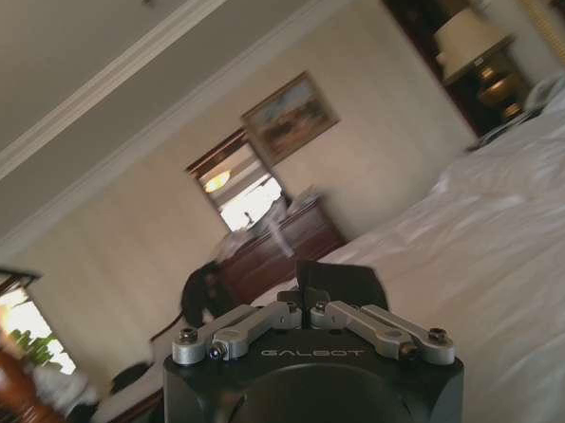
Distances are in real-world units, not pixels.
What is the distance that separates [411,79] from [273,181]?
1689 millimetres

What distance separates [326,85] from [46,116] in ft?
8.23

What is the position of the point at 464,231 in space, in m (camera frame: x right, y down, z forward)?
(0.443, 0.050, 0.901)

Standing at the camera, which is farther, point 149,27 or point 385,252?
point 149,27

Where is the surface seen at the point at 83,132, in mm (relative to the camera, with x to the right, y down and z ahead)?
(-1738, -692, 3219)

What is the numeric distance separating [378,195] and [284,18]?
1.99 metres

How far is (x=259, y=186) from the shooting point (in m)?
3.82

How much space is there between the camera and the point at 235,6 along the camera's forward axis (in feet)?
9.69

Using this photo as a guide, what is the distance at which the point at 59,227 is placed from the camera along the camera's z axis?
415.3cm

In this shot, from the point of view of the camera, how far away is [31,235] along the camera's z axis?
13.780 feet

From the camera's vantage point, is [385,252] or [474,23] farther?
[474,23]

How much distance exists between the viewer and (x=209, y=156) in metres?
3.82

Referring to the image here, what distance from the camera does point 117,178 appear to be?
4040mm

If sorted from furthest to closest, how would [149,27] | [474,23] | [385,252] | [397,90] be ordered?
[397,90] > [149,27] > [474,23] > [385,252]

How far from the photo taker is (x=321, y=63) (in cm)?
372.8

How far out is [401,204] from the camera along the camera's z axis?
12.152ft

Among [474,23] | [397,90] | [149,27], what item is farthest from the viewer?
[397,90]

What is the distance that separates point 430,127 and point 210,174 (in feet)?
7.40

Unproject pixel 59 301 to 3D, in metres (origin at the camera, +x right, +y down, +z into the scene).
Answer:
(-2.546, 1.026, 4.205)

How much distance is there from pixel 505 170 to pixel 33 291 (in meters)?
4.80

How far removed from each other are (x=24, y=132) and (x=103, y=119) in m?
0.60

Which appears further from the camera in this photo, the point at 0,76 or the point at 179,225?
the point at 179,225

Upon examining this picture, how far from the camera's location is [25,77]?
8.010ft
